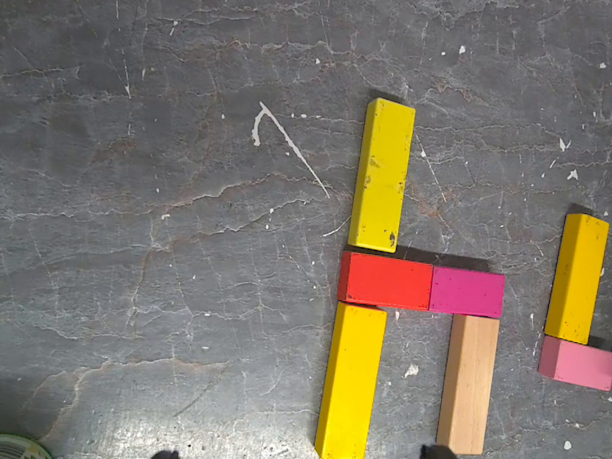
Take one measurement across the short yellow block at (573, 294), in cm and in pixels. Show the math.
Real size ~ 8.9 cm
Endpoints: (565, 339), (589, 216)
Size in the image = sqrt((589 - 565)**2 + (339 - 216)**2) = 125 px
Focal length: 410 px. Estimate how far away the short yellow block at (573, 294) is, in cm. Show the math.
Distance = focal length * real size / size in the image = 410 * 8.9 / 125 = 29.2 cm
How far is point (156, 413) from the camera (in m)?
0.23
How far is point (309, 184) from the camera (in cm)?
26.1
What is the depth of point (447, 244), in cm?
29.3
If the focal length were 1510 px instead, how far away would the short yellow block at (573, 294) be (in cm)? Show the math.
Distance = focal length * real size / size in the image = 1510 * 8.9 / 125 = 107.5 cm
